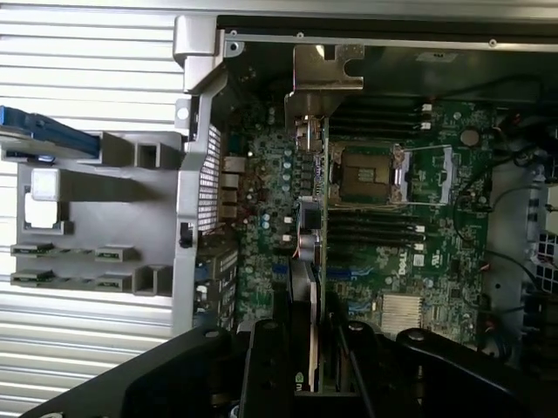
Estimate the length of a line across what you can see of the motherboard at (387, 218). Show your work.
Physical size ≈ 28.8 cm
Endpoints: (236, 211), (486, 223)
Size in pixels = √((486 - 236)² + (223 - 211)²) = 250 px
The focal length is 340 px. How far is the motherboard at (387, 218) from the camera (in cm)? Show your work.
Depth = focal length × physical size / size in pixels = 340 × 28.8 / 250 = 39.2 cm
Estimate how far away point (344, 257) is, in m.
0.401
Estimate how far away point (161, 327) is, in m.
0.444
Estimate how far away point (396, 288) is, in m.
0.397
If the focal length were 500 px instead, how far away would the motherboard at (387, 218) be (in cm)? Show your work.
Depth = focal length × physical size / size in pixels = 500 × 28.8 / 250 = 57.6 cm
